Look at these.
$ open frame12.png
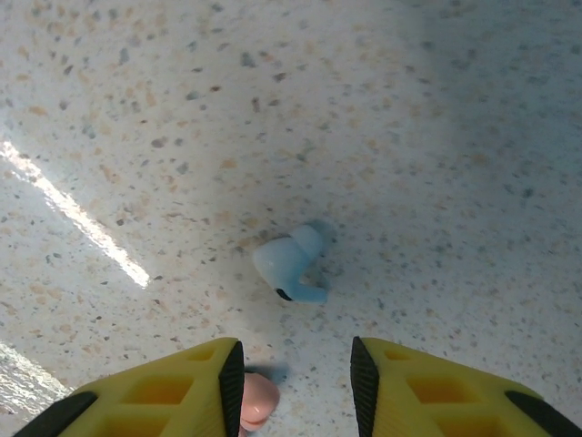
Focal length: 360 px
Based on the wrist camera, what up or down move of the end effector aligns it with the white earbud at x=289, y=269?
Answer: Target offset 6 mm up.
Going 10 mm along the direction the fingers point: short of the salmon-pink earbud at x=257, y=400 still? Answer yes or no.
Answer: yes
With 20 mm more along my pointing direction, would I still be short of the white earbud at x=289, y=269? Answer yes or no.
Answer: yes
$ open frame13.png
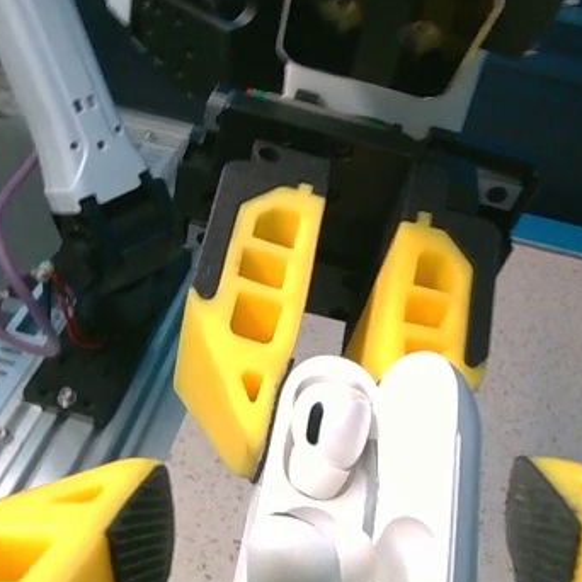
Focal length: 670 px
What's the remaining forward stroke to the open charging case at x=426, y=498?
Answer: Roughly 13 mm.
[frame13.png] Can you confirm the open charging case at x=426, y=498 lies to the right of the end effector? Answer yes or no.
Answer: yes
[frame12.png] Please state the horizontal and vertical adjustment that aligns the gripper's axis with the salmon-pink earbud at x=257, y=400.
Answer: 14 mm to the left and 45 mm down to line up with the salmon-pink earbud at x=257, y=400.
